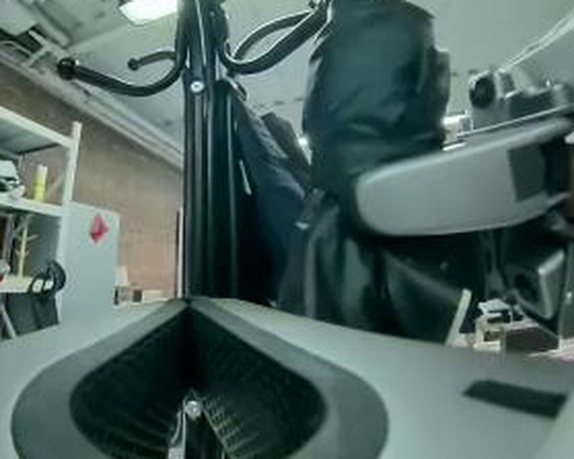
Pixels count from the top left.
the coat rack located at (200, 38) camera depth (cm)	22.9
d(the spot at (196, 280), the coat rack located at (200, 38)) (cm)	20.4
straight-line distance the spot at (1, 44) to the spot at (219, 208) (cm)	236.9
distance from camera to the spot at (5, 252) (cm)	149.8
